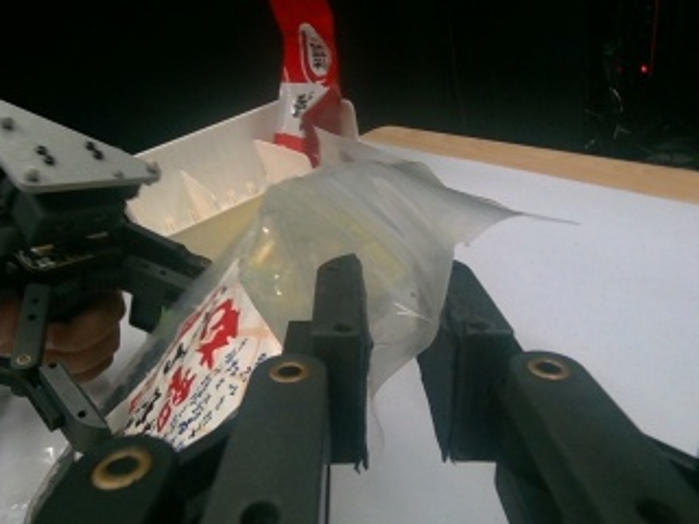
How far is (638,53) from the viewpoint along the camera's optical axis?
65.82 inches

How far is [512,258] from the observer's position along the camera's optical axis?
0.343 meters

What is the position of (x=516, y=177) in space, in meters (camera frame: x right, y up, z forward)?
(0.159, 0.080, 0.452)

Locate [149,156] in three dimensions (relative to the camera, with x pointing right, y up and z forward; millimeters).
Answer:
(-204, 108, 483)

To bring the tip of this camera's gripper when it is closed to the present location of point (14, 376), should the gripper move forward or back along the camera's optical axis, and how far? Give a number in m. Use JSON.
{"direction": "forward", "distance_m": 0.079}

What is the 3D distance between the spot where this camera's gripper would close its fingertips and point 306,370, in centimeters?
4.6

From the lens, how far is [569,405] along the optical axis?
62 mm

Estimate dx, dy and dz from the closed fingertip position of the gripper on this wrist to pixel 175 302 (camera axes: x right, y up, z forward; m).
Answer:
(-0.097, -0.014, 0.130)

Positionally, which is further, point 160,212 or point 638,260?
point 160,212

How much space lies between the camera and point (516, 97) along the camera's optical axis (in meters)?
1.616

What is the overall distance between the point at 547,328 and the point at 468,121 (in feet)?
5.257

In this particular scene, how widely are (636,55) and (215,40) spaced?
1613 millimetres

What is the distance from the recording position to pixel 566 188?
1.355ft

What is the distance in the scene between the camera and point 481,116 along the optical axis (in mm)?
1714

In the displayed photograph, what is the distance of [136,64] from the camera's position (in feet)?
2.142

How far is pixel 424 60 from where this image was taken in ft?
5.547

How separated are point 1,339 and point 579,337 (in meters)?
0.297

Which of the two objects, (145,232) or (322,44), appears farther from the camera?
(322,44)

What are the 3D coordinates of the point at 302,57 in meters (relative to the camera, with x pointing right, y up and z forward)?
(-0.050, 0.220, 0.510)

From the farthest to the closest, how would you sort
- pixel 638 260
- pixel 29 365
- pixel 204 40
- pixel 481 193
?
1. pixel 204 40
2. pixel 481 193
3. pixel 638 260
4. pixel 29 365

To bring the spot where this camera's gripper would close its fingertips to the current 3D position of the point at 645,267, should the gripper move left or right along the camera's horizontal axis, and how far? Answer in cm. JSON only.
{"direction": "right", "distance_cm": 18.2}

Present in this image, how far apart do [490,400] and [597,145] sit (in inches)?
72.12

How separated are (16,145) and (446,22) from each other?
1658mm

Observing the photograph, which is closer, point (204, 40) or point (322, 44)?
point (322, 44)

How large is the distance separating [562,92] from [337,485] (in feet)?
5.292

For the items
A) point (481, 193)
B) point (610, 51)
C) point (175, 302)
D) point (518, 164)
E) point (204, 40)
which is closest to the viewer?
point (175, 302)

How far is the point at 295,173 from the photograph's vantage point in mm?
488
